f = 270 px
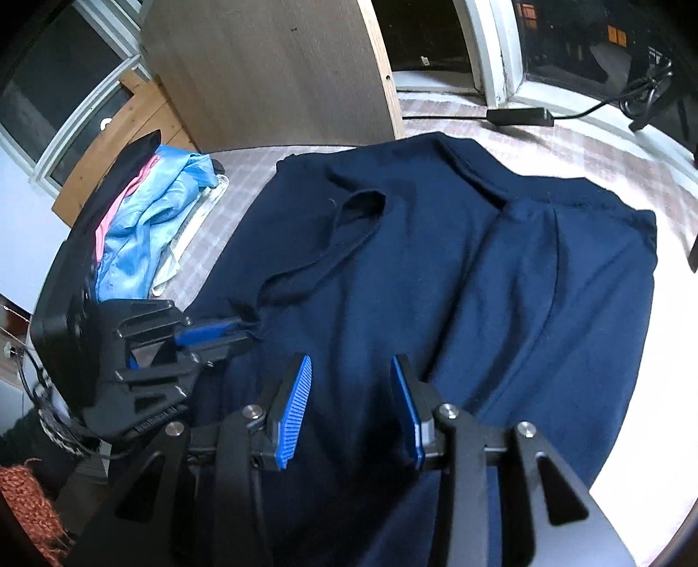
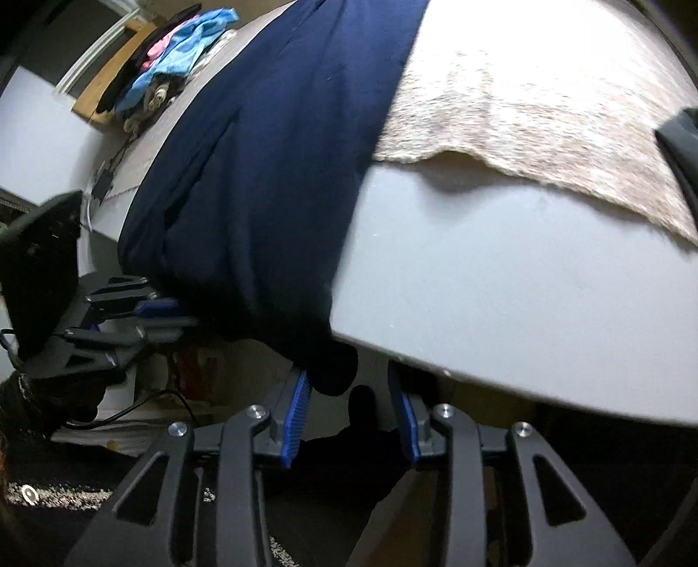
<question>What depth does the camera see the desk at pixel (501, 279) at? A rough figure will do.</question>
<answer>Looks like 84 mm.</answer>
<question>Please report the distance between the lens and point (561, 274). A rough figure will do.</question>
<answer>The camera is 77 mm from point (561, 274).</answer>
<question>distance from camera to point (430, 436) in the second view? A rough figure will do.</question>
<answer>Maybe 71 mm.</answer>
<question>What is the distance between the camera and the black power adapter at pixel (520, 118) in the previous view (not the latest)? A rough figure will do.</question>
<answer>Close to 154 mm.</answer>
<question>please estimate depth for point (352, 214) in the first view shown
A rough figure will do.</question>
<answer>I'd estimate 193 mm.</answer>
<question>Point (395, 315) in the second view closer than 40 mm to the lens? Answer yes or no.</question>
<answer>No.</answer>
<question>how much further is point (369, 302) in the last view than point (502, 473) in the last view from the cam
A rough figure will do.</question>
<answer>38 mm more distance.</answer>
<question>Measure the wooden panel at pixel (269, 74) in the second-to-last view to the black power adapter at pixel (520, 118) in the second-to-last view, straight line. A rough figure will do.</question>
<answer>Around 258 mm, point to point.</answer>
